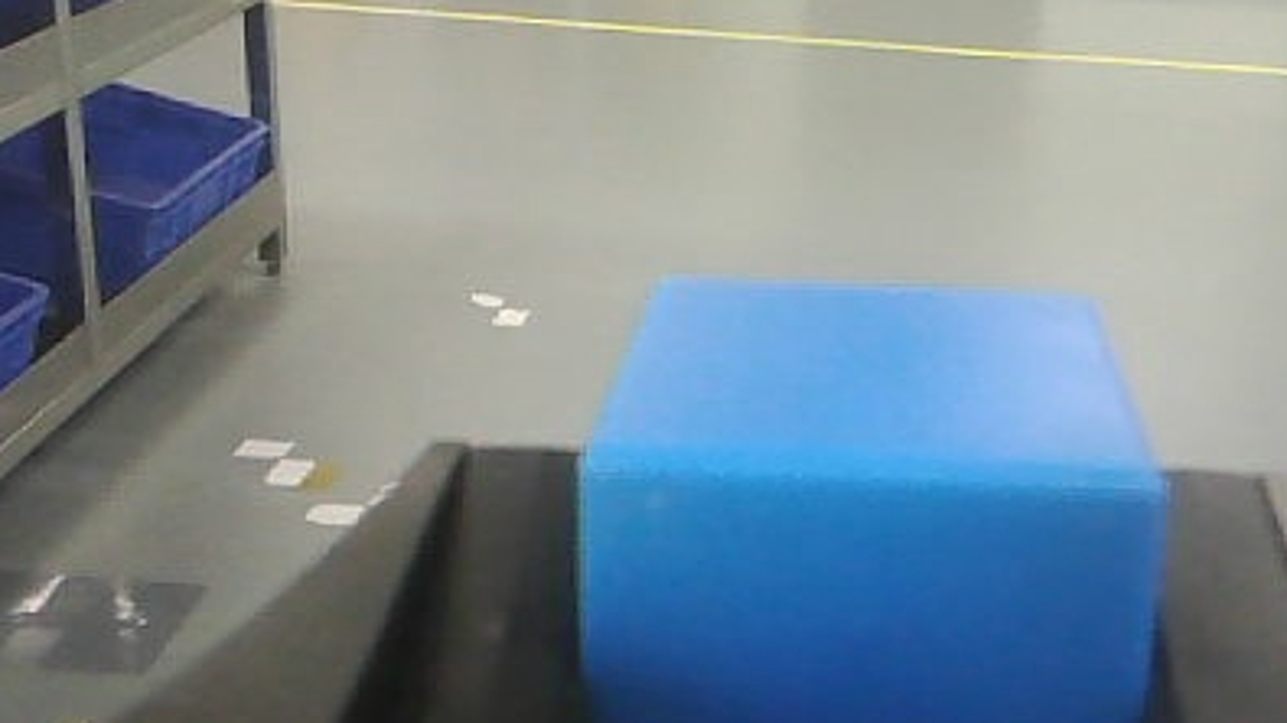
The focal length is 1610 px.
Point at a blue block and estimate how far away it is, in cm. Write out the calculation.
Location: (871, 512)
Opposite edges: (585, 613), (1151, 637)
Size in pixels = √((1151 − 585)² + (637 − 613)²) = 567 px
Physical size ≈ 3.2 cm
Distance = focal length × physical size / size in pixels = 1610 × 3.2 / 567 = 9.1 cm
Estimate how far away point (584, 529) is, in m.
0.091
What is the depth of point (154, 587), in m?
1.807
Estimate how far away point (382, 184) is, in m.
3.046
